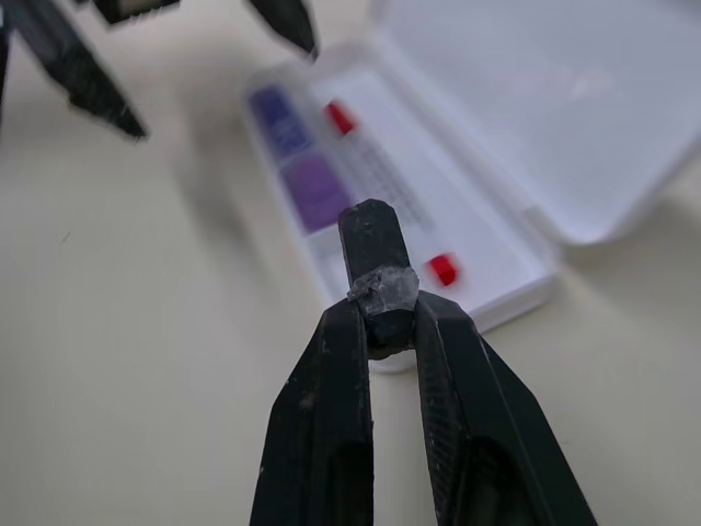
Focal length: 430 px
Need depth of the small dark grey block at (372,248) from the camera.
4.2 in
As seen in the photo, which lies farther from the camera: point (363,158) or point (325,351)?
point (363,158)
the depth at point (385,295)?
3.7 in
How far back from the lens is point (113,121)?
5.5 in
